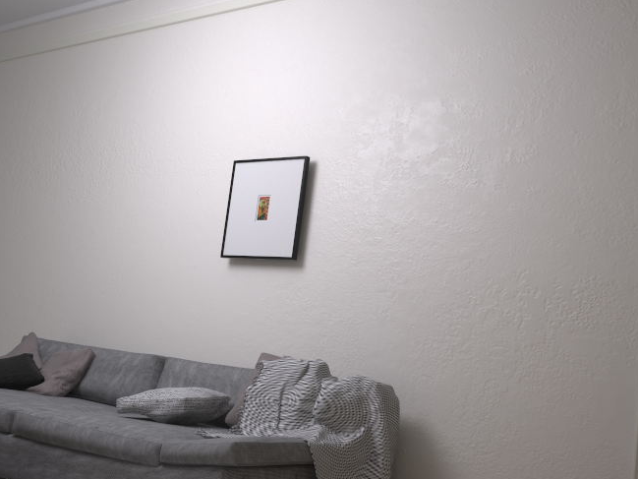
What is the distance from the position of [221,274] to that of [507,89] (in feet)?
6.65

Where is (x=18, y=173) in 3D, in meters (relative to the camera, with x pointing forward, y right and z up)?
(6.86, -2.29, 0.50)

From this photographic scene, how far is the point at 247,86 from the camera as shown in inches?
209

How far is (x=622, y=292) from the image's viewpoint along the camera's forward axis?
3.55 metres

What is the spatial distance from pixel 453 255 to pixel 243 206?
1.44 meters

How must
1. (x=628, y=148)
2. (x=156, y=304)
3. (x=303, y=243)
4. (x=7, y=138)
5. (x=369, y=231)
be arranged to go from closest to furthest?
(x=628, y=148)
(x=369, y=231)
(x=303, y=243)
(x=156, y=304)
(x=7, y=138)

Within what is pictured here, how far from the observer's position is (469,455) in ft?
12.7

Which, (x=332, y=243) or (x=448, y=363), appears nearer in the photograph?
(x=448, y=363)

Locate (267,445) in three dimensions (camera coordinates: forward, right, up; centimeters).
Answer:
(338, -20, -80)

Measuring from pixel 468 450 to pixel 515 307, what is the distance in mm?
685

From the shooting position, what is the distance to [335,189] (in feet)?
15.4

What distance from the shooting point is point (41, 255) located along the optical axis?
644 centimetres

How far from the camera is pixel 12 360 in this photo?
524cm

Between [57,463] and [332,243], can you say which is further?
[332,243]

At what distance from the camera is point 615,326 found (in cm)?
354

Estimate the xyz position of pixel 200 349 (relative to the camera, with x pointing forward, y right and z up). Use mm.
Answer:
(5167, -697, -649)

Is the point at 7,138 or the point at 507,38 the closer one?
the point at 507,38

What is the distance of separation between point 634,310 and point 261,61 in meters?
2.77

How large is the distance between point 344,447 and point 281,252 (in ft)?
4.58

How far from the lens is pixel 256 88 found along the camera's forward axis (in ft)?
17.3

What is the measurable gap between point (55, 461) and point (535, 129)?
263cm

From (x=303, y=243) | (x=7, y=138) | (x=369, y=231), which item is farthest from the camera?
(x=7, y=138)

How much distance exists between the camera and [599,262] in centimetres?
364
